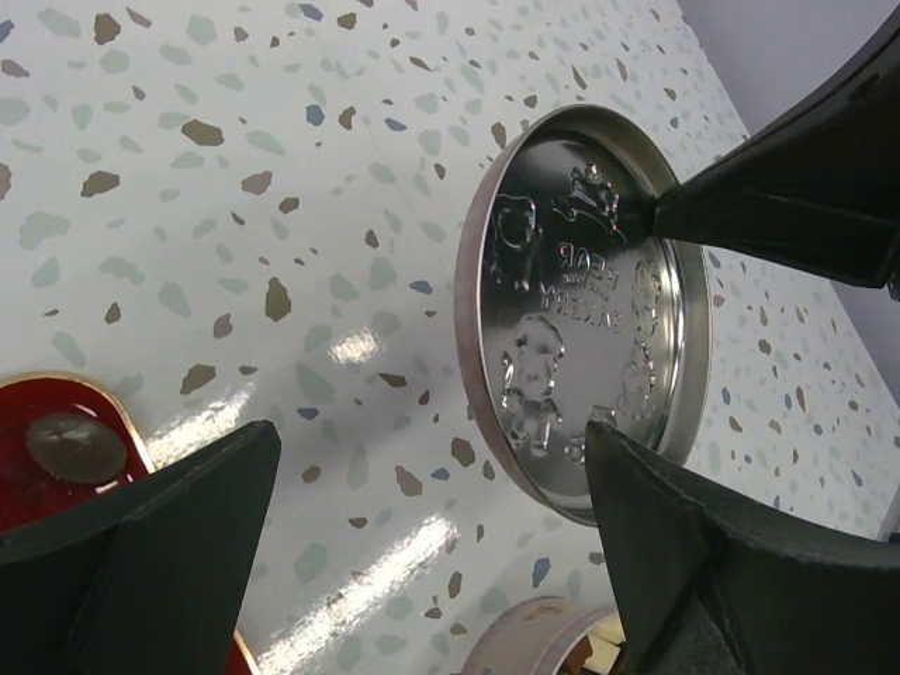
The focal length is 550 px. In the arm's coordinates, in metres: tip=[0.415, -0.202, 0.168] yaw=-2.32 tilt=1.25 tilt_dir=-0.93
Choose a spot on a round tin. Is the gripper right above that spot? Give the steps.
Round tin: at (582, 310)
Where the gripper would land: (290, 485)
Gap right in the picture ≈ 0.058 m
Gap up in the picture ≈ 0.049 m
Picture right, in the arm's axes = (cos(yaw), sin(yaw)) = (cos(-2.32), sin(-2.32)) = (-0.681, -0.732)
Picture up, in the arm's axes = (-sin(yaw), cos(yaw)) = (0.732, -0.681)
Move = gap right * picture right + gap up * picture up = 0.058 * (-0.681, -0.732) + 0.049 * (0.732, -0.681) = (-0.004, -0.076) m
Target = tip + move = (0.415, -0.202) + (-0.004, -0.076) = (0.411, -0.278) m
Length of the move = sqrt((-0.004)^2 + (-0.076)^2) = 0.076 m
Lined up (within 0.02 m)? 0.076 >= 0.02, so no
